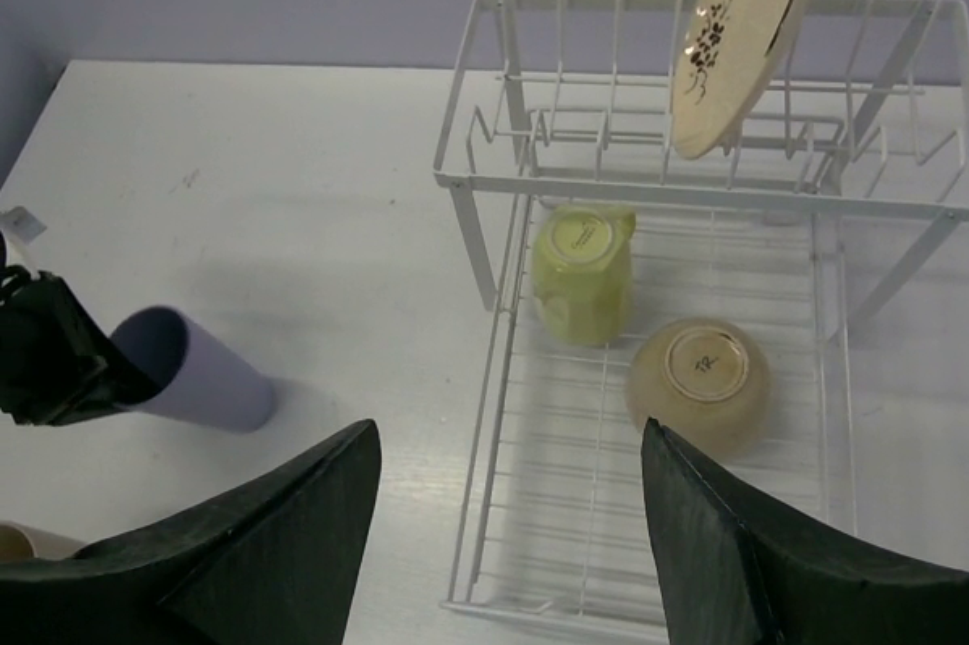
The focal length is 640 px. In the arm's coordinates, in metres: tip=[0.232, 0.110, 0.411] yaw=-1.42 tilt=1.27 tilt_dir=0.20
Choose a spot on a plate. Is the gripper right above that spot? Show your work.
Plate: pixel (746, 23)
Where the gripper would land: (597, 566)
Offset right in the image ~ 0.104 m
Offset up in the image ~ 0.261 m
Image right, in the arm's axes = (cos(yaw), sin(yaw)) = (cos(-1.42), sin(-1.42)) = (0.150, -0.989)
Image up, in the arm's axes = (-sin(yaw), cos(yaw)) = (0.989, 0.150)
Move = offset right * image right + offset up * image up = 0.104 * (0.150, -0.989) + 0.261 * (0.989, 0.150) = (0.274, -0.064) m
Target = tip + move = (0.232, 0.110) + (0.274, -0.064) = (0.506, 0.046) m
Length of the move = sqrt(0.274**2 + (-0.064)**2) = 0.281 m
Lined up (within 0.02 m)? 0.281 >= 0.02, so no
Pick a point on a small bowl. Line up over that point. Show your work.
Small bowl: pixel (699, 377)
Where the gripper would land: (597, 566)
Offset right in the image ~ 0.082 m
Offset up in the image ~ 0.122 m
Image right, in the arm's axes = (cos(yaw), sin(yaw)) = (cos(-1.42), sin(-1.42)) = (0.150, -0.989)
Image up, in the arm's axes = (-sin(yaw), cos(yaw)) = (0.989, 0.150)
Move = offset right * image right + offset up * image up = 0.082 * (0.150, -0.989) + 0.122 * (0.989, 0.150) = (0.133, -0.063) m
Target = tip + move = (0.232, 0.110) + (0.133, -0.063) = (0.365, 0.047) m
Length of the move = sqrt(0.133**2 + (-0.063)**2) = 0.147 m
Already lined up (within 0.02 m)? 0.147 >= 0.02, so no
